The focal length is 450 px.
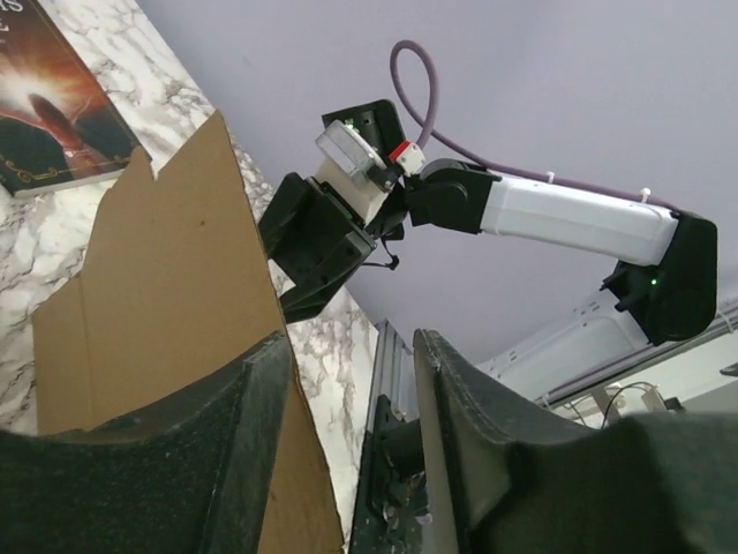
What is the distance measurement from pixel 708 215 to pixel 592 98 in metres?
0.278

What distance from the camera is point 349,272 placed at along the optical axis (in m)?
0.349

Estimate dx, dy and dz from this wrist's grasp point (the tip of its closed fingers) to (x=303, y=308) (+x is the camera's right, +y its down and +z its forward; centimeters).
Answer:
(-5.3, 0.4, 24.4)

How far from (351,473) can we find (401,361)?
0.345 metres

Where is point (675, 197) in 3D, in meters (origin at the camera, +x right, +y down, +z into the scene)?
(0.481, -0.135, 0.712)

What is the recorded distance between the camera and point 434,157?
72.5 cm

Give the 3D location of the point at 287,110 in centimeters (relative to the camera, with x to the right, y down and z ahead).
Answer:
(-13.5, -27.3, 71.3)

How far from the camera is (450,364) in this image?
109 mm

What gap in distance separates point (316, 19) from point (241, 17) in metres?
0.112

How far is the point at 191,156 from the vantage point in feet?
0.664

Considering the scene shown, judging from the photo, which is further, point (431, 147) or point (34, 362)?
point (431, 147)

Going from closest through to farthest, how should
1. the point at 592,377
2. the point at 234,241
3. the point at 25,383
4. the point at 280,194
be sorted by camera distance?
the point at 234,241
the point at 25,383
the point at 280,194
the point at 592,377

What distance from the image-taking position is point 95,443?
4.4 centimetres

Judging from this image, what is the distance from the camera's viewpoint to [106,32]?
51.7 centimetres

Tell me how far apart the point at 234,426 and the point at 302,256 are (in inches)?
10.97

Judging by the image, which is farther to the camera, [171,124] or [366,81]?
[366,81]

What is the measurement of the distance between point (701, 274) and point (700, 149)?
381 mm

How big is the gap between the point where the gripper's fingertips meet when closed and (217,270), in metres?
0.068

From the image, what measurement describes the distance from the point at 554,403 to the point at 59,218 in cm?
74.8

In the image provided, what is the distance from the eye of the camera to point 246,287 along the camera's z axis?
0.170 m

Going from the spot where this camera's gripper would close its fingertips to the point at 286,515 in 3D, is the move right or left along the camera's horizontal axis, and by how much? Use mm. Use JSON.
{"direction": "left", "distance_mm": 21}

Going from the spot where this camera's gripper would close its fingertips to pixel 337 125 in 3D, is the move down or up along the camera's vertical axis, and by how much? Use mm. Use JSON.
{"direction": "up", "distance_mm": 133}

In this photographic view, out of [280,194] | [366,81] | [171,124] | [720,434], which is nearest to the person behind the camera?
[720,434]

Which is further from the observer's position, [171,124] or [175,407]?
[171,124]

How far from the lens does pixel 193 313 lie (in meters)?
0.185

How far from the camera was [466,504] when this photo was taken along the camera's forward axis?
0.240 feet

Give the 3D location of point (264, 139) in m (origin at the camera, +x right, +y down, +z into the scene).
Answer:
(-0.176, -0.233, 0.732)
